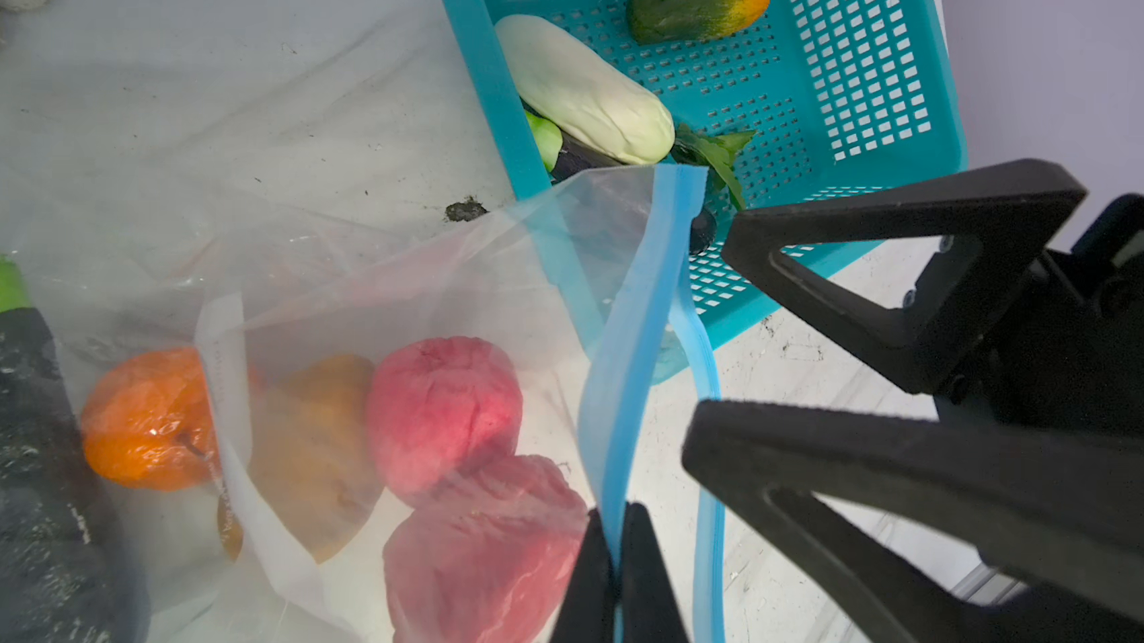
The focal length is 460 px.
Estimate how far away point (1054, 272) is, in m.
0.116
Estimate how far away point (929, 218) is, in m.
0.112
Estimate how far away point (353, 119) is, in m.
0.258
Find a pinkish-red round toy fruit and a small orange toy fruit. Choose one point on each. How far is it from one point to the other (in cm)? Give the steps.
Pinkish-red round toy fruit: pixel (442, 409), depth ≈ 19.2 cm
Small orange toy fruit: pixel (148, 419), depth ≈ 19.3 cm
Gap across the image ≈ 12.6 cm
Depth gap = 19.3 − 19.2 = 0.1 cm
Distance = √(gap across the image² + depth gap²) = √(12.6² + 0.1²) = 12.6 cm
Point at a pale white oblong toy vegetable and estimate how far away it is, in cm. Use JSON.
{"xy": [582, 87], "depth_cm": 26.7}
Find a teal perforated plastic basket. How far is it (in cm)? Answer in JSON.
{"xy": [469, 37], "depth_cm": 18.8}
